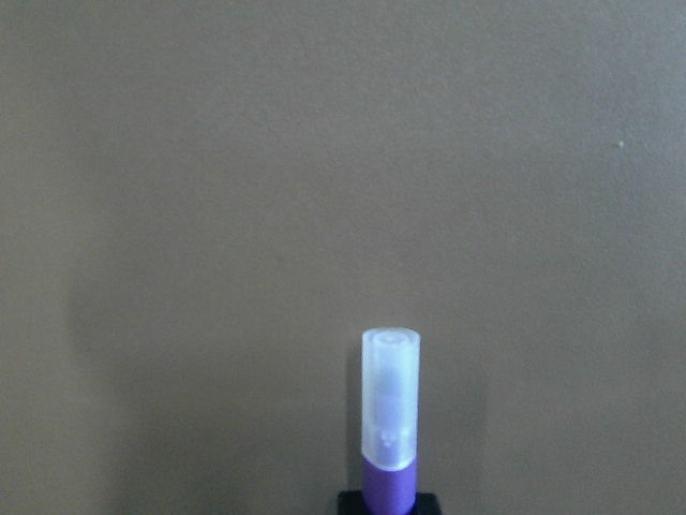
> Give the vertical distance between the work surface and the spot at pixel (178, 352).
0.0 cm
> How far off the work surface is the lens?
14.5 cm
